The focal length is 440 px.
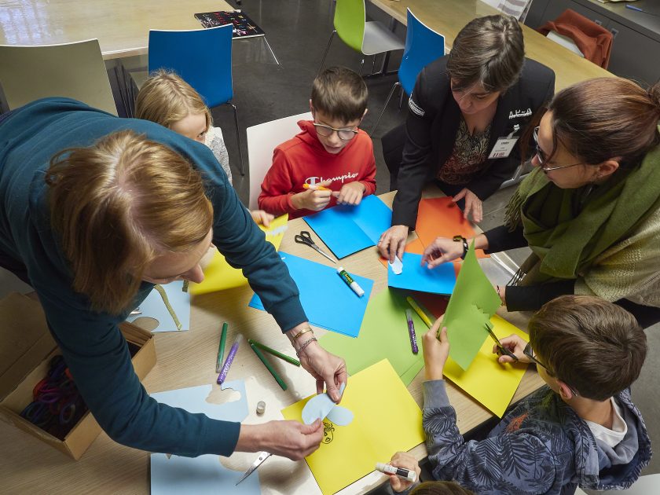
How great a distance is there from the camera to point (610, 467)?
1102mm

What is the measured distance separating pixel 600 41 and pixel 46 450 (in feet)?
13.8

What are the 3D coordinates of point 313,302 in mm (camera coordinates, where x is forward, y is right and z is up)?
(1306, -48, -165)

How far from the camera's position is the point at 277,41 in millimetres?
4594

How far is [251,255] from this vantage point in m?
1.15

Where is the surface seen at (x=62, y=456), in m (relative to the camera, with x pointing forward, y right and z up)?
(0.94, -0.57, -0.45)

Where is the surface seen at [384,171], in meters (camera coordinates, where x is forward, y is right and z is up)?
(3.29, 0.41, 0.57)

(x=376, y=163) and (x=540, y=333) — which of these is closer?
(x=540, y=333)

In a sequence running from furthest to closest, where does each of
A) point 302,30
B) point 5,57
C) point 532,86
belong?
1. point 302,30
2. point 5,57
3. point 532,86

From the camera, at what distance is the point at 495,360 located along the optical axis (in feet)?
4.10

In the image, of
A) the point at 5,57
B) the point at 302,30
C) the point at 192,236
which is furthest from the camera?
the point at 302,30

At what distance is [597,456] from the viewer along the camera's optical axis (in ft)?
3.37

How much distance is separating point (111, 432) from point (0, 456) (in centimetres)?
29

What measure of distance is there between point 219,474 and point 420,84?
140cm

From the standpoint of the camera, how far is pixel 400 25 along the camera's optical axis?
13.5 feet

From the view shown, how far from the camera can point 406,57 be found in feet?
9.90

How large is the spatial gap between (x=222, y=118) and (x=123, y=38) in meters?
1.19

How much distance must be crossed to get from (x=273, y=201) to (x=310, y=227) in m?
0.25

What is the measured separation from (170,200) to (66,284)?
0.23 metres

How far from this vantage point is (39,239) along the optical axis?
717 millimetres

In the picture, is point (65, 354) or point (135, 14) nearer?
point (65, 354)

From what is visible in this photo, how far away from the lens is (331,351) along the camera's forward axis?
1200 millimetres

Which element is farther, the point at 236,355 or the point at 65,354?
the point at 236,355
